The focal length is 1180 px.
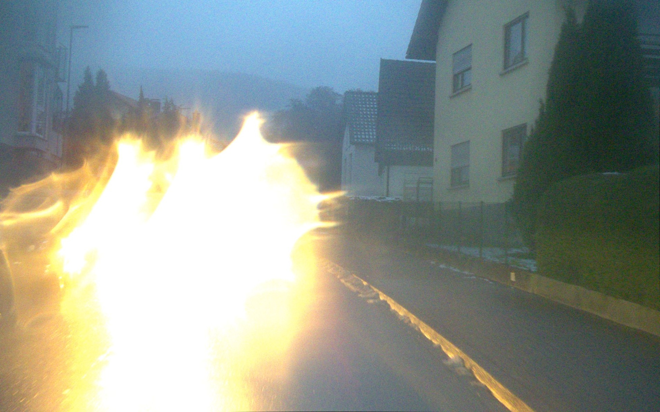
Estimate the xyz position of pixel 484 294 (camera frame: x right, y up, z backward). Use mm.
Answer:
(2222, -1312, -16721)

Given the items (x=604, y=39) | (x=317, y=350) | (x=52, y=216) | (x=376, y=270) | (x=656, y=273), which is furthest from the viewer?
(x=604, y=39)

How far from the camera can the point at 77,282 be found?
16500 millimetres

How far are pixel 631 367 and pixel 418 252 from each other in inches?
735

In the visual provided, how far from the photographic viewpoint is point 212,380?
9.41m

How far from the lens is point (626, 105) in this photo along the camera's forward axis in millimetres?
21617

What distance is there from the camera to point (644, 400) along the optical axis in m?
8.51

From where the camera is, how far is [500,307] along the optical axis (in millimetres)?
15255

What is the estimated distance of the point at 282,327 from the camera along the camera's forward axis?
13.4 m

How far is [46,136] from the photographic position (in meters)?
38.7

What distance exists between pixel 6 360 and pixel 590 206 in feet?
25.3

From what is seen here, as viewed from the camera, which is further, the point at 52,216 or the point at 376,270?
the point at 376,270

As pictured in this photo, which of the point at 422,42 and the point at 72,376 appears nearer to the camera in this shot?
the point at 72,376

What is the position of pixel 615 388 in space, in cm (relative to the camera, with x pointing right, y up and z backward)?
(220, -142, -899)

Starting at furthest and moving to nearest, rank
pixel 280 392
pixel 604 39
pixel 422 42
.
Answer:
pixel 422 42, pixel 604 39, pixel 280 392

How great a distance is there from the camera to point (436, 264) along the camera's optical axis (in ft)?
80.5

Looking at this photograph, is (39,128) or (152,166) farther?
(152,166)

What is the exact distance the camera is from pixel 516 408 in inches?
330

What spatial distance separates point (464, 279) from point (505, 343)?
27.4ft

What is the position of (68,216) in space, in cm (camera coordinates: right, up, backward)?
(-363, -21, -1652)

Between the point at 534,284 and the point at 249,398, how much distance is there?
971 cm

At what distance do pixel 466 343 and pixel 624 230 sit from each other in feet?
9.43

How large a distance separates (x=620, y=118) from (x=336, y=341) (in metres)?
11.1
